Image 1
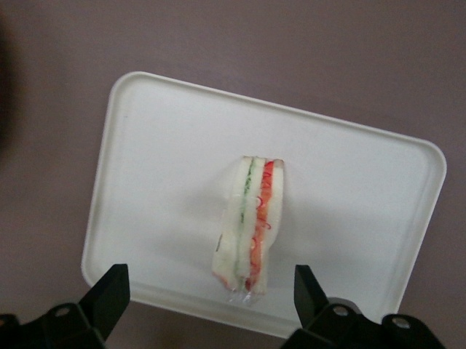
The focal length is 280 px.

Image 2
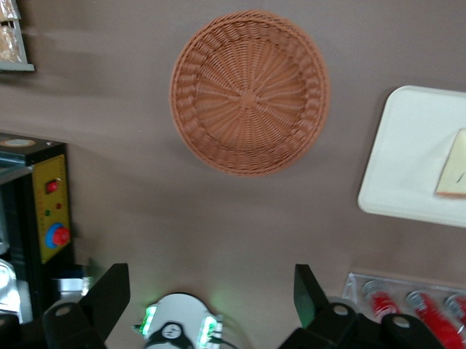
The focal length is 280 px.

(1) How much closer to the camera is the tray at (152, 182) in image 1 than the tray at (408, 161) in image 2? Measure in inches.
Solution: 9.8 in
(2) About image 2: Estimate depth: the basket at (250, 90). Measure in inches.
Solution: Around 21.7 in
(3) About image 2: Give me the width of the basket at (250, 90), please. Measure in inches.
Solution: Around 11.4 in
